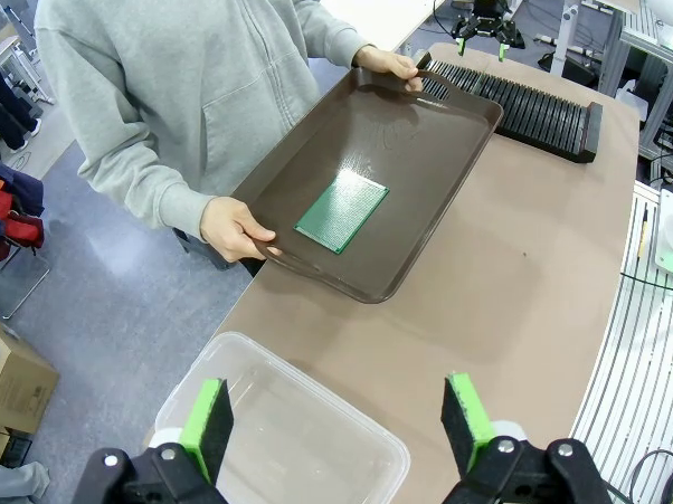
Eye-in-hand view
**Question:** Where along the depth axis is the surface at (x=635, y=294), counting from the camera?
[1] 1.17 m
[2] 0.70 m
**Answer:** [2]

**Question:** quick check: the surface at (x=154, y=317) or the surface at (x=551, y=41) closer to cam?
[1] the surface at (x=551, y=41)
[2] the surface at (x=154, y=317)
**Answer:** [2]

**Question:** How much is the distance from the surface at (x=551, y=41) to the surface at (x=154, y=317)?
[1] 2.82 m
[2] 1.44 m
[3] 2.01 m
[4] 1.03 m
**Answer:** [1]

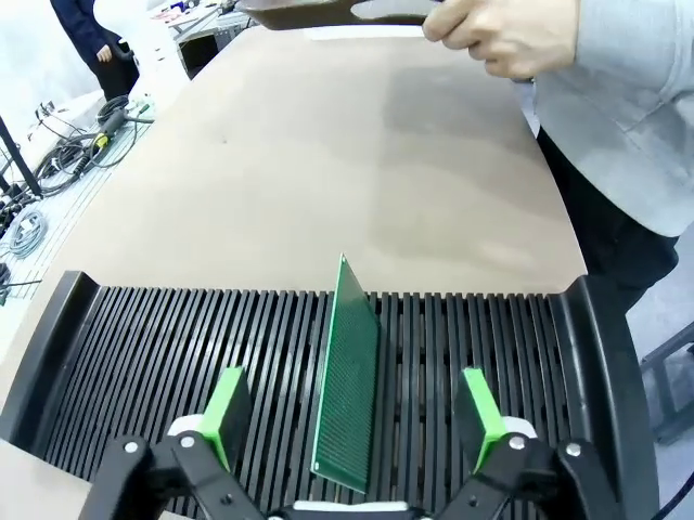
**Question:** Where along the depth axis is the black rack seen at (x=163, y=359), counting from the camera?
[1] 0.19 m
[2] 0.13 m
[3] 0.27 m
[4] 0.39 m
**Answer:** [3]

**Question:** quick check: the surface at (x=323, y=463) or the surface at (x=541, y=398) closer to cam?
[1] the surface at (x=541, y=398)
[2] the surface at (x=323, y=463)
**Answer:** [2]

**Question:** How much is the distance from the surface at (x=541, y=398) to the black rack seen at (x=163, y=359)?
[1] 0.16 m
[2] 0.28 m
[3] 0.09 m
[4] 0.05 m
**Answer:** [2]

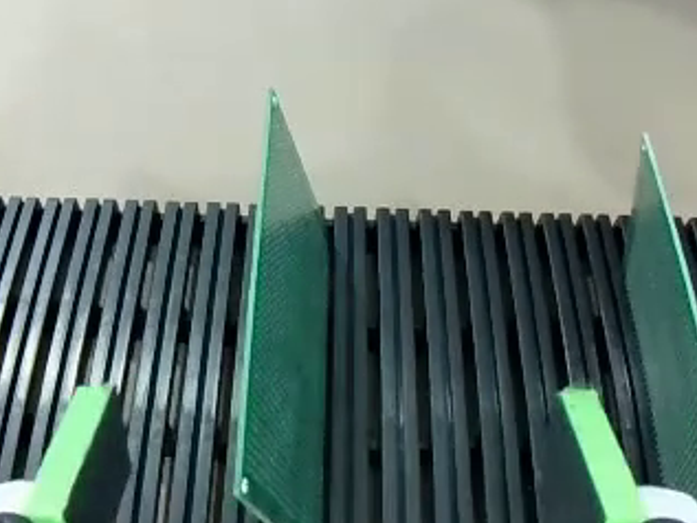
**Question:** Where along the depth axis is the surface at (x=612, y=135), counting from the camera?
[1] 0.65 m
[2] 0.35 m
[3] 0.10 m
[4] 0.19 m
**Answer:** [2]

**Question:** quick check: the surface at (x=227, y=198) or the surface at (x=355, y=7) closer to cam?
[1] the surface at (x=227, y=198)
[2] the surface at (x=355, y=7)
**Answer:** [1]

**Question:** How much is the distance from the surface at (x=546, y=58) to the surface at (x=227, y=198)?
[1] 0.27 m
[2] 0.18 m
[3] 0.08 m
[4] 0.12 m
**Answer:** [2]

